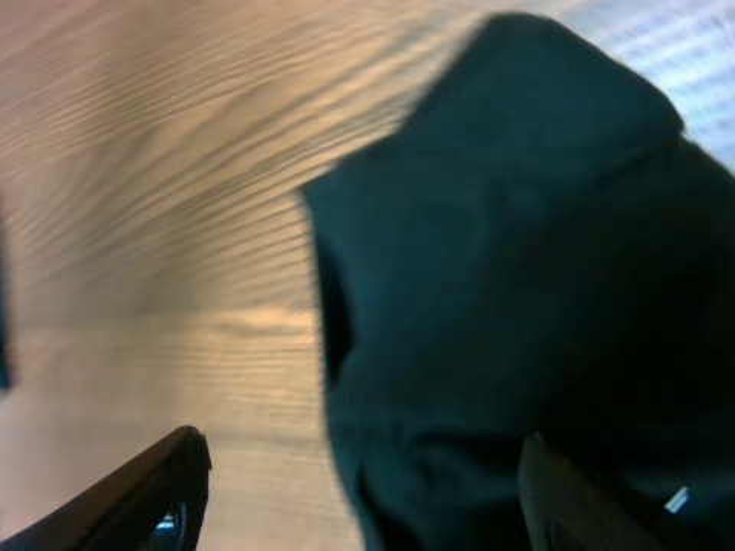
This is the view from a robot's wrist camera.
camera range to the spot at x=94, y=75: 33 centimeters
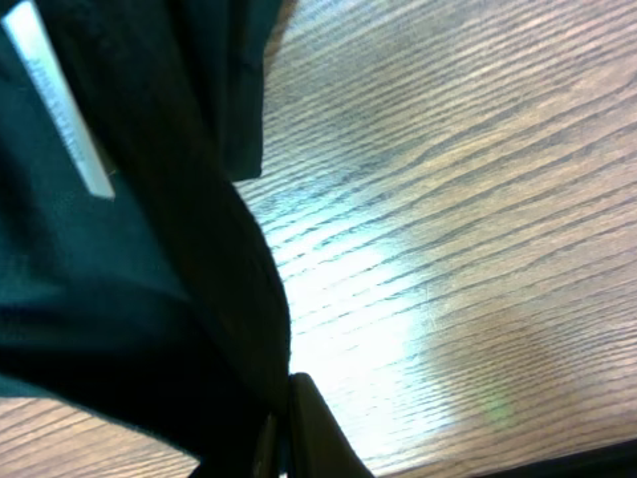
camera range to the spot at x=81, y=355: 19 centimeters
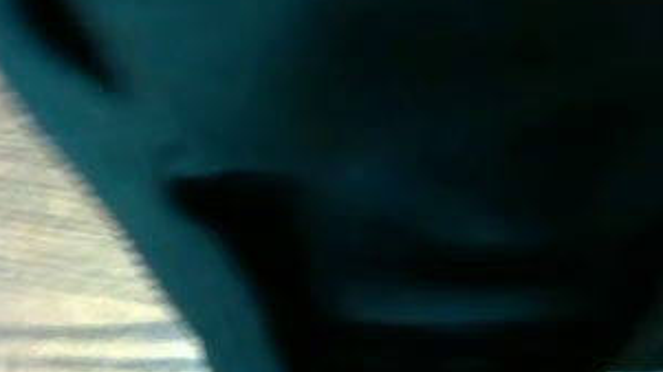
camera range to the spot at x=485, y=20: 15 centimeters
